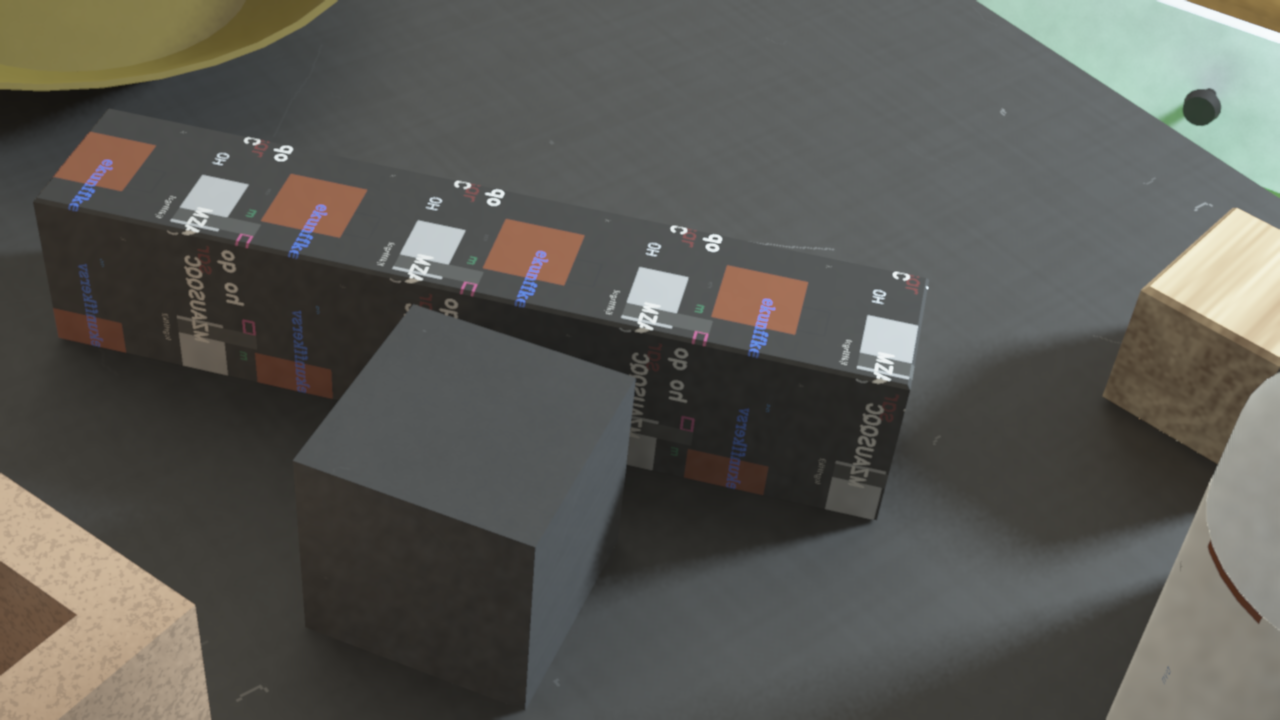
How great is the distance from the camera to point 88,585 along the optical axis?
28.7 centimetres

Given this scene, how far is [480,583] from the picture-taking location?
345 mm

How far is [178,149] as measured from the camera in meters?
0.424

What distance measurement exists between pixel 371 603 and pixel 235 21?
0.240 m

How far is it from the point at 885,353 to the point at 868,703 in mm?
76

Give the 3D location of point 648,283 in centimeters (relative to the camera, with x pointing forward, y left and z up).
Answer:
(40.2, -0.2, 1.7)

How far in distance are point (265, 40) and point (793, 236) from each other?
0.518 ft

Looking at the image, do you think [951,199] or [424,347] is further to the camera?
[951,199]

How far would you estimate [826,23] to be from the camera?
0.573m

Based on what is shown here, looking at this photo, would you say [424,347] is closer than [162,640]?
No

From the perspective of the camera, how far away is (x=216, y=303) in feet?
1.362

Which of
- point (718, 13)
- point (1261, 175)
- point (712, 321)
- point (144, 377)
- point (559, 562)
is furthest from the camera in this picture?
point (1261, 175)

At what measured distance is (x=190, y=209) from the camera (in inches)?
16.07

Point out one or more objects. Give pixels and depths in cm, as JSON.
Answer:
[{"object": "box", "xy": [578, 282], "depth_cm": 40.0}]

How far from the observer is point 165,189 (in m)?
0.413

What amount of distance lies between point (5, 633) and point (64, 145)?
22.2 cm

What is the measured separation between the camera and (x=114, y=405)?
42.1 centimetres

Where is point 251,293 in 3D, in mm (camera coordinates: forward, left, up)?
(410, 90, 15)
